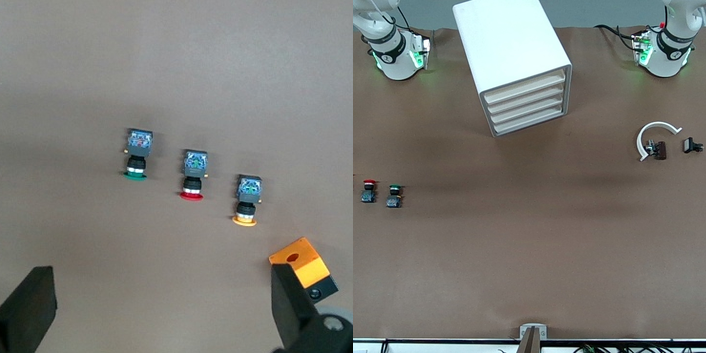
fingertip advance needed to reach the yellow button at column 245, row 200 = 413 millimeters
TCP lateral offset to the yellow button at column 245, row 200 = right: 107 millimeters
